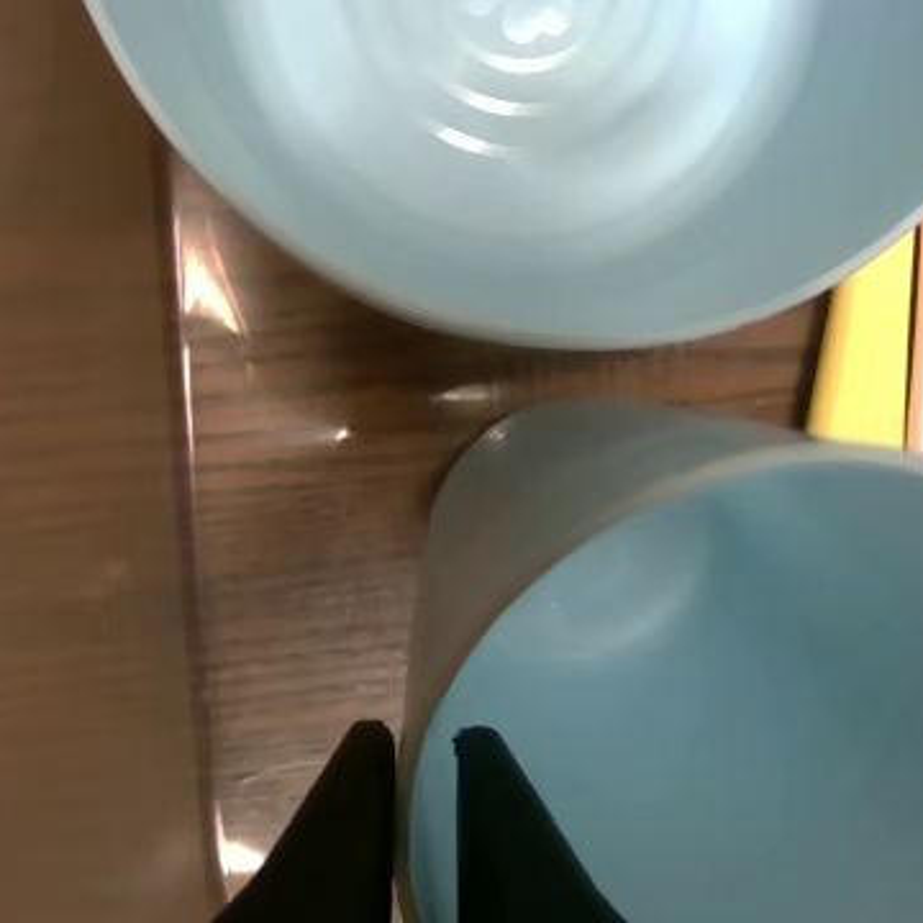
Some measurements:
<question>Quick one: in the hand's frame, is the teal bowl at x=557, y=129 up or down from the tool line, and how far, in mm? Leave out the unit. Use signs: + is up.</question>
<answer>61</answer>
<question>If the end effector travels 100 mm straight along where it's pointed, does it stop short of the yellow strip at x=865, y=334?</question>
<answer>No.</answer>
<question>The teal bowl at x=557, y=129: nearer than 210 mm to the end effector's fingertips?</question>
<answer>Yes.</answer>
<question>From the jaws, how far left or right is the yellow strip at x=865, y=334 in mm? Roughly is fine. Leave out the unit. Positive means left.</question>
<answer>-83</answer>
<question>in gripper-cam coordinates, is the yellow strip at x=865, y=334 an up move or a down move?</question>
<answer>up</answer>
